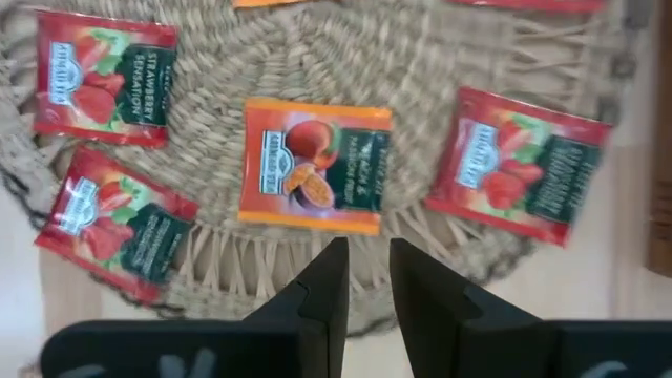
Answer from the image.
The orange tea sachet at (316,145) is roughly 77 mm across.
